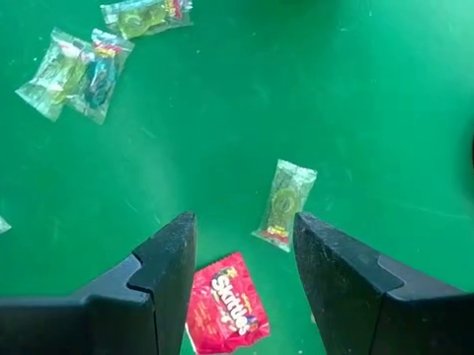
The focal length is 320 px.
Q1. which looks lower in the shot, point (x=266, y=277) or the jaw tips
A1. point (x=266, y=277)

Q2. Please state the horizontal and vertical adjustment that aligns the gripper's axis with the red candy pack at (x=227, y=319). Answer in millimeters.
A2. left by 6 millimeters, down by 167 millimeters

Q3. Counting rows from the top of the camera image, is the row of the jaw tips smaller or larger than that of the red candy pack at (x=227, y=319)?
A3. smaller

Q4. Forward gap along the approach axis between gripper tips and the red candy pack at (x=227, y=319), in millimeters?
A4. 128 millimeters

